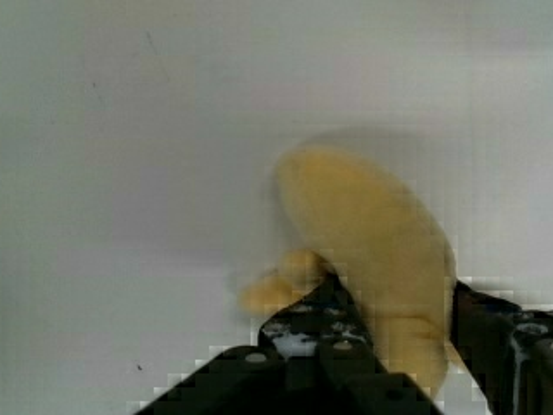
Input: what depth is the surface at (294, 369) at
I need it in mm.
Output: 111 mm
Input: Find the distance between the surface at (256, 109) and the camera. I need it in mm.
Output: 186 mm
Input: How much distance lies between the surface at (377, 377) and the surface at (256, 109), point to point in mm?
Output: 117 mm
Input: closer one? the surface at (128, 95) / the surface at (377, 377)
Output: the surface at (377, 377)
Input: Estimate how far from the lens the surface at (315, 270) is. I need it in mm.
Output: 179 mm
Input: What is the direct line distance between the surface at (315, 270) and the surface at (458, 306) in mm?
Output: 47 mm
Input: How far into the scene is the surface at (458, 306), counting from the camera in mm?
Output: 156 mm
